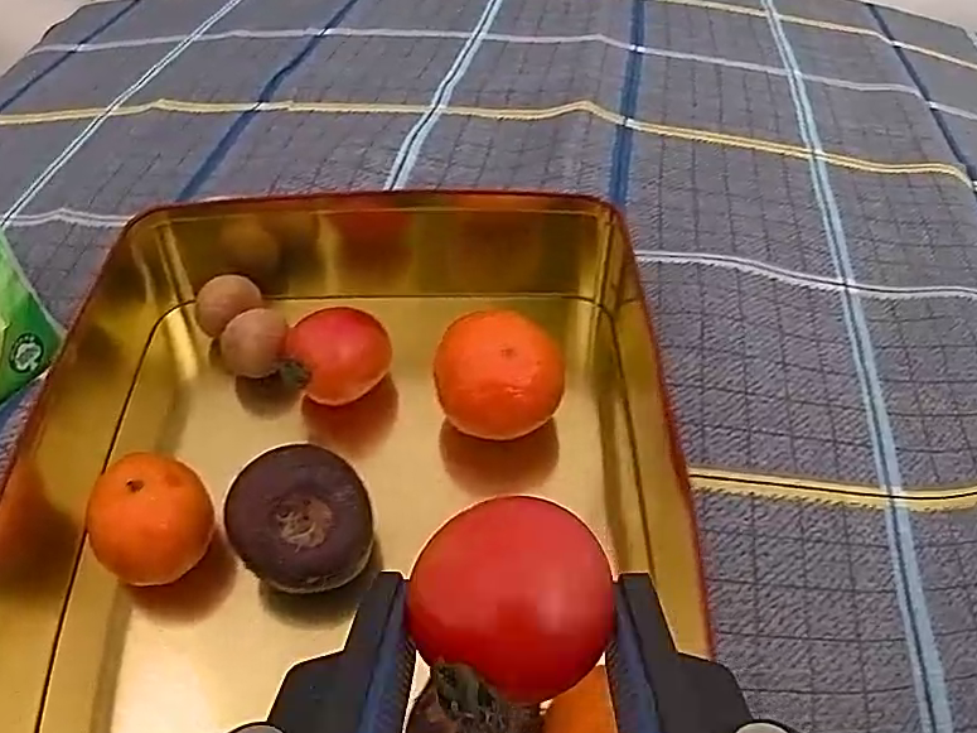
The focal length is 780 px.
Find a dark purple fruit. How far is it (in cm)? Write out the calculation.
Pixel: (296, 511)
Endpoints: (223, 518), (372, 518)
Span in the image = 372 - 223 = 149 px
Real span: about 4.1 cm
Depth = focal length * real span / span in the image = 780 * 4.1 / 149 = 21.5 cm
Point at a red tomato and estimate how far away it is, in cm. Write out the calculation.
Pixel: (513, 586)
Endpoints: (423, 549), (608, 639)
Span in the image = sqrt((608 - 423)^2 + (639 - 549)^2) = 206 px
Real span: about 2.9 cm
Depth = focal length * real span / span in the image = 780 * 2.9 / 206 = 11.0 cm
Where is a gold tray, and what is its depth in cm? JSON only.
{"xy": [78, 676], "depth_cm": 18.8}
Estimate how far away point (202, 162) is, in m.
0.36
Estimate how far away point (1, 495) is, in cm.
17.0
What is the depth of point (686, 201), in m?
0.34
